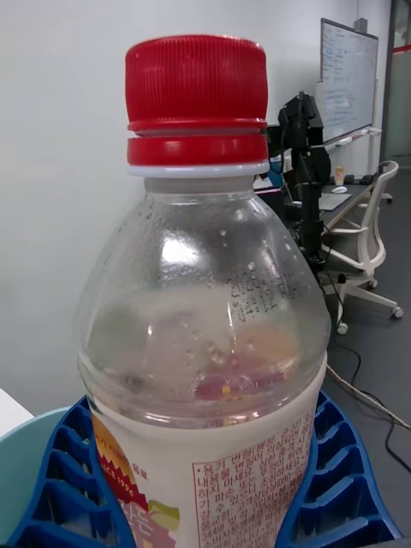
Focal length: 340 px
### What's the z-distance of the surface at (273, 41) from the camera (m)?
about 2.503 m

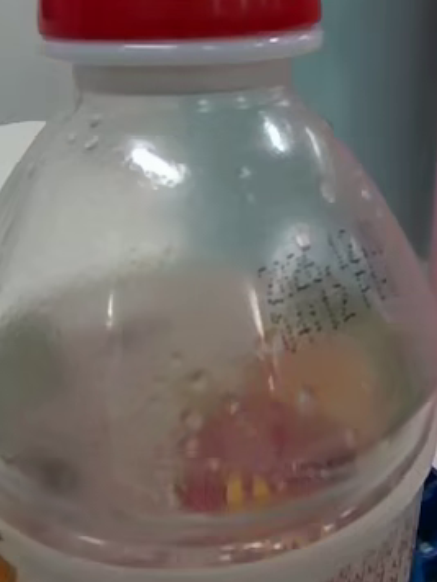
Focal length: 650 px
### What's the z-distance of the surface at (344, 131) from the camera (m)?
about 0.297 m

